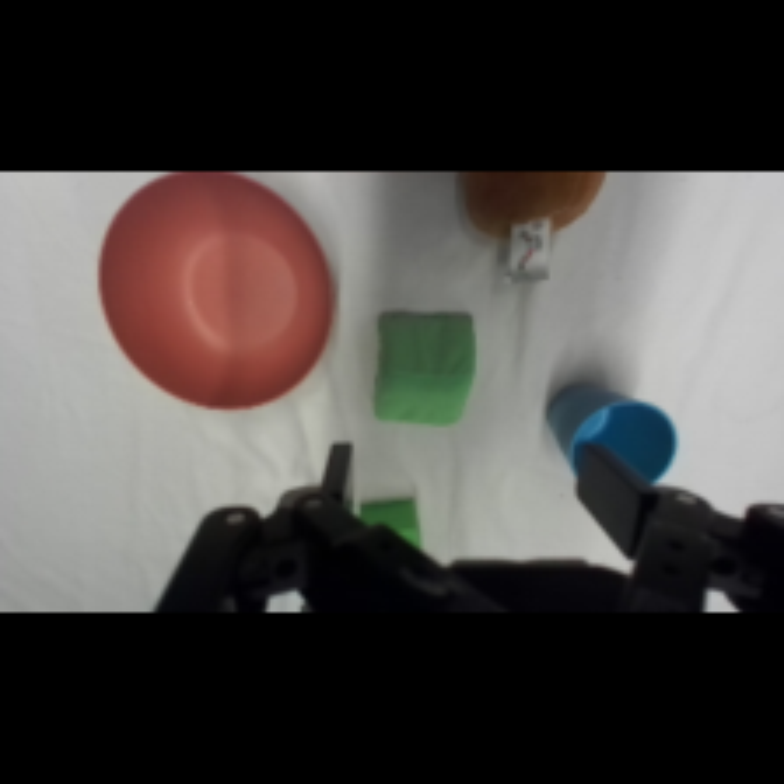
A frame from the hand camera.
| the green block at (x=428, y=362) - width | 79mm |
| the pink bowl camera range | 371mm |
